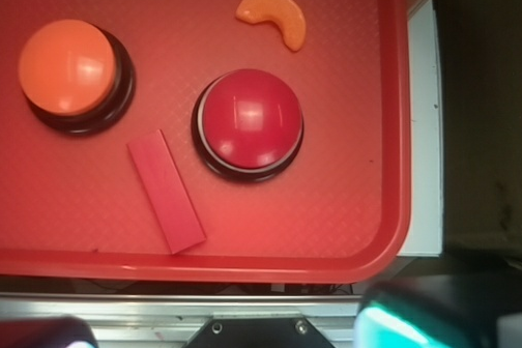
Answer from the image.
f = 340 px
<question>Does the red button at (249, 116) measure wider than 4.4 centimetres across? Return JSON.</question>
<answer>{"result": true}</answer>
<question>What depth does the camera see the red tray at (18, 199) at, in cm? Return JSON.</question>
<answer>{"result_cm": 25.9}</answer>
